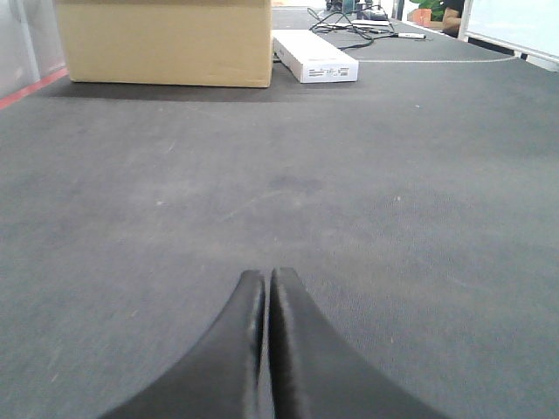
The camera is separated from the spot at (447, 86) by 101.3 cm.
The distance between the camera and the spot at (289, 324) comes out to 8.7 cm.
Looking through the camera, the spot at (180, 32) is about 92.7 cm away.
